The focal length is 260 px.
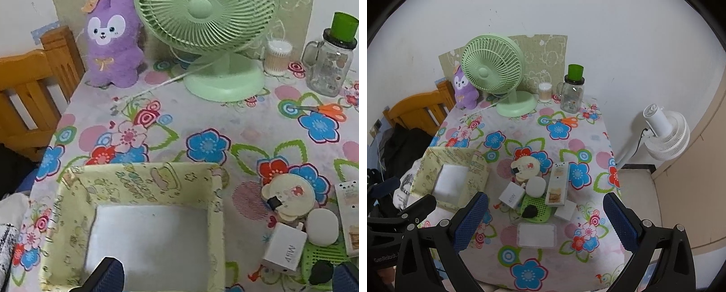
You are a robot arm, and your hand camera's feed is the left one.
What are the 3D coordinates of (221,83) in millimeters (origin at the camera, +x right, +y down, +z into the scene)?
(82, -128, 518)

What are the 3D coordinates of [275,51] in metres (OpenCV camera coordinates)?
(0.197, -0.211, 0.517)

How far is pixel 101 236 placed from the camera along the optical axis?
34.8 cm

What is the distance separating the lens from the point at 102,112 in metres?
0.533

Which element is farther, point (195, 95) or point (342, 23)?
point (195, 95)

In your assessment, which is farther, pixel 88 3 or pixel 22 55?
pixel 22 55

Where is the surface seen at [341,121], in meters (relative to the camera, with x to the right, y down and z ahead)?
(0.319, -0.059, 0.453)

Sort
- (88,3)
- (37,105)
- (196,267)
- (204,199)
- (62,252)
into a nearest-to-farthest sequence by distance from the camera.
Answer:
(62,252) → (196,267) → (204,199) → (88,3) → (37,105)

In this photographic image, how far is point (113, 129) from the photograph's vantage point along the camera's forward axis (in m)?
0.495

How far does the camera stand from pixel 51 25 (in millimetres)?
564

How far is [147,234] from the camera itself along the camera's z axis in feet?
1.125

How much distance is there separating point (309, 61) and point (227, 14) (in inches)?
10.61

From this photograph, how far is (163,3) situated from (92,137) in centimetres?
27.5

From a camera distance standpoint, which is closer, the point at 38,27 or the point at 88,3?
the point at 88,3

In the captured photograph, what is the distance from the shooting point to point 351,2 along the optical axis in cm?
45.3

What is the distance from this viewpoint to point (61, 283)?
25.3 cm

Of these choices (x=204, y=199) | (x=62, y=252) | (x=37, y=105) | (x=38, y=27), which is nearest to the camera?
(x=62, y=252)

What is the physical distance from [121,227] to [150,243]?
5.1 centimetres

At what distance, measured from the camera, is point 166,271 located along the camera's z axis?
307mm

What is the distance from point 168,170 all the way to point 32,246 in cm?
26.7

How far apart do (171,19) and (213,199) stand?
0.888 feet

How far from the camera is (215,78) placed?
0.531 metres

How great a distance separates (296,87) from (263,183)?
27.3 centimetres
